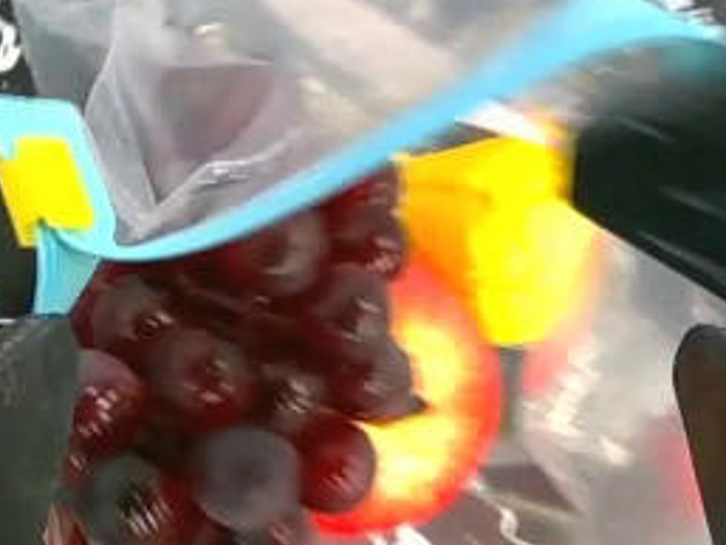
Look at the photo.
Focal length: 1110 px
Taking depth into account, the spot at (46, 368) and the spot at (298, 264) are 7.9 cm apart.
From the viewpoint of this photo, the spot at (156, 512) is 20.2 cm away.
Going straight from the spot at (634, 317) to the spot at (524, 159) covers 8.7 cm.
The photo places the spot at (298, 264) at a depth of 21.2 cm.
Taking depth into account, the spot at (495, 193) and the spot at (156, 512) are 16.2 cm apart.
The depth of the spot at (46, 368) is 13.9 cm.
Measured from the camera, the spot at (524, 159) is 33.3 cm away.
